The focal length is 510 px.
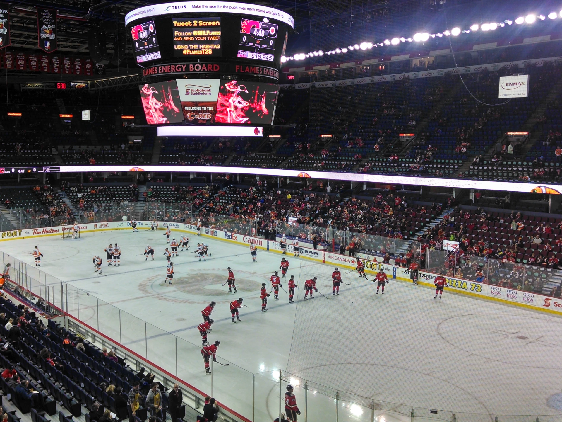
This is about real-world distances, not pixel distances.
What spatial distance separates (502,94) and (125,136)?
3392cm

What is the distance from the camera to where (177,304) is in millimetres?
19630

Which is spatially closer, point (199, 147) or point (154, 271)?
point (154, 271)

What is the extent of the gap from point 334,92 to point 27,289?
28.7m

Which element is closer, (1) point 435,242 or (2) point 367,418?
(2) point 367,418

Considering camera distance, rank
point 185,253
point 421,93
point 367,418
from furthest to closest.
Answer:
point 421,93
point 185,253
point 367,418

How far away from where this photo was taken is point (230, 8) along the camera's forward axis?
22.1 m

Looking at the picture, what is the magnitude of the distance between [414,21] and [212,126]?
12646mm

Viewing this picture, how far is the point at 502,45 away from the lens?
34.7 meters

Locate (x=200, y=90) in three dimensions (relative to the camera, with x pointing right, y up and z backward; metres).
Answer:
(-3.90, 5.81, -24.32)

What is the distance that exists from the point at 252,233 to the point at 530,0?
20085 mm

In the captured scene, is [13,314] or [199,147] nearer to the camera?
[13,314]

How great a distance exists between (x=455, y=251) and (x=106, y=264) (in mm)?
17306

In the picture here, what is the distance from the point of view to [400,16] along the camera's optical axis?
2598 cm

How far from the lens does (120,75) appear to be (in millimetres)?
39482

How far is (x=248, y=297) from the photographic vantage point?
21.1 meters

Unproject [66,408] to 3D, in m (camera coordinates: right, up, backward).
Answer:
(-4.51, -4.15, -10.35)

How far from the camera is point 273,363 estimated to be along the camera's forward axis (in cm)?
1416

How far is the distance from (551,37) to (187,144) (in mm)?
29137

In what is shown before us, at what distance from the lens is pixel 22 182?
42798 millimetres

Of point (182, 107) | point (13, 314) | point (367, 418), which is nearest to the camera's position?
point (367, 418)

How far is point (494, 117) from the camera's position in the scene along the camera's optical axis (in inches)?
1236

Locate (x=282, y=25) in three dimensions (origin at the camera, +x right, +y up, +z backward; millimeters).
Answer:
(42, 8647, -23713)
